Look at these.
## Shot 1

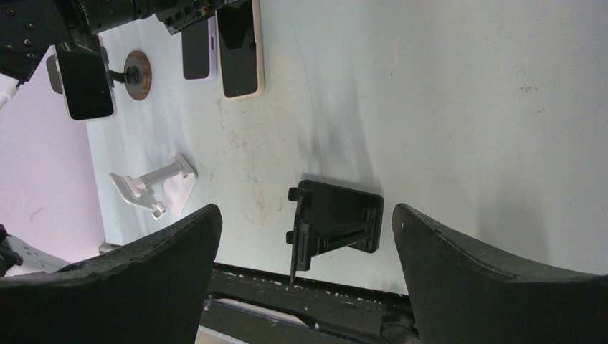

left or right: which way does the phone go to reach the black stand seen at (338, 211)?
right

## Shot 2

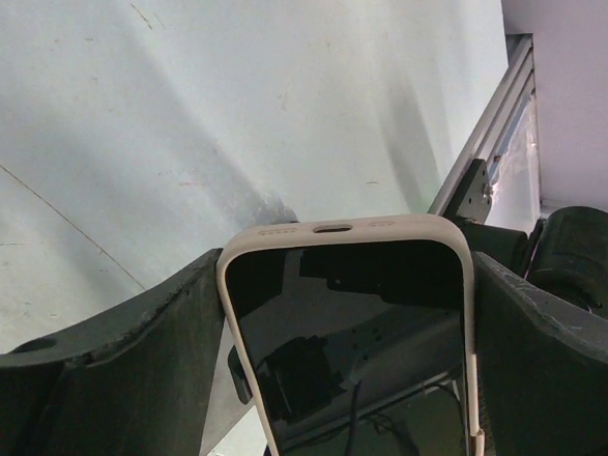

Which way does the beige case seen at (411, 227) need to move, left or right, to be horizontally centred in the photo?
left

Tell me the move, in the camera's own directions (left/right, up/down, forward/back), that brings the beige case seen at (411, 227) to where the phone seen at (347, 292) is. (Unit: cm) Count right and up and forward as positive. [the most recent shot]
-1.7, -1.9, 0.9

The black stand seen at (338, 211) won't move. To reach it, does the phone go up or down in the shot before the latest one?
down

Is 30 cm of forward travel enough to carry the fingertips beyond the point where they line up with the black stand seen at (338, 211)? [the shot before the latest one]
yes

